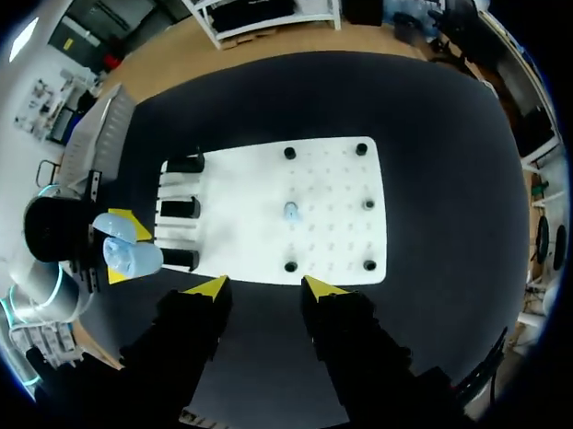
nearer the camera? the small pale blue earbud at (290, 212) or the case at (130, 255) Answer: case
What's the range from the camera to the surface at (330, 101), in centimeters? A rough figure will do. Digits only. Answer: 22
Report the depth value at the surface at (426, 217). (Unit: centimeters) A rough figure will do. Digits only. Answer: 18
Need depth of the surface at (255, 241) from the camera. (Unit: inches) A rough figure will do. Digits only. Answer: 8
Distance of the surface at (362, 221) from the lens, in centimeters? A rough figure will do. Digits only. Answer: 19
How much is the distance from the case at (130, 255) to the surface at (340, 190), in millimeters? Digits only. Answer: 197
